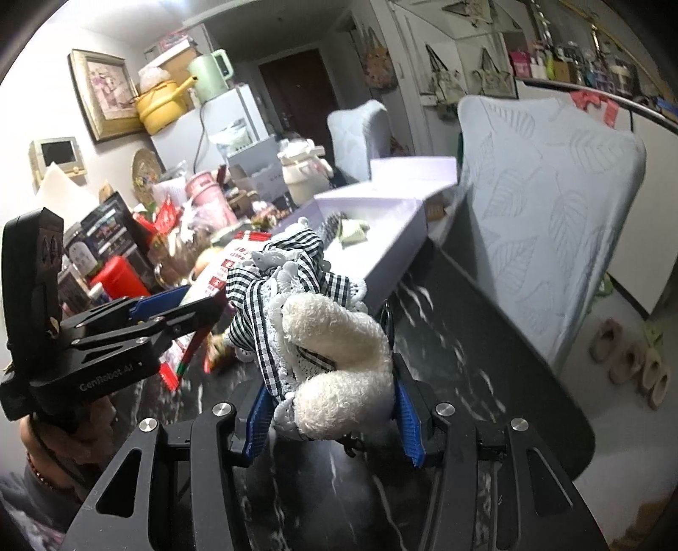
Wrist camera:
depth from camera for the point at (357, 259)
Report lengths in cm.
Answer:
38.6
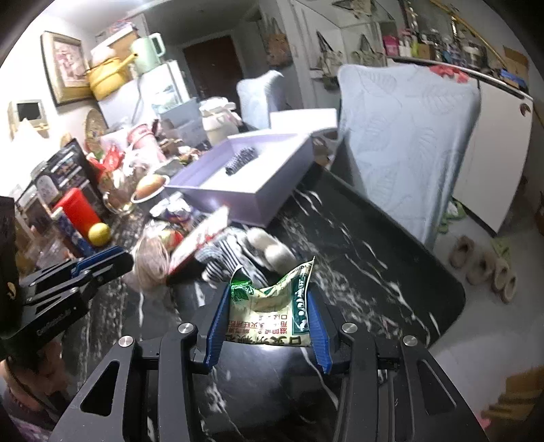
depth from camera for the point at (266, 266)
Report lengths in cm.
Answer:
20.0
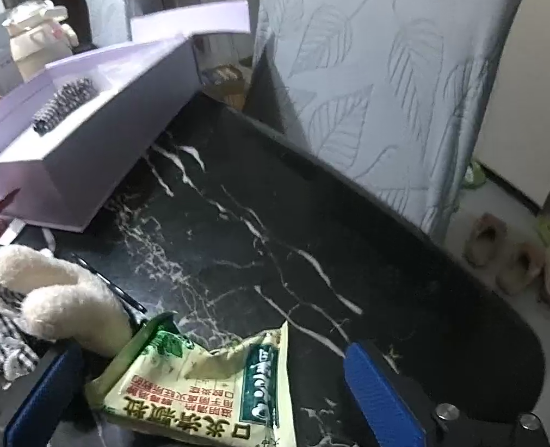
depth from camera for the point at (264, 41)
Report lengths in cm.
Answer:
52.0
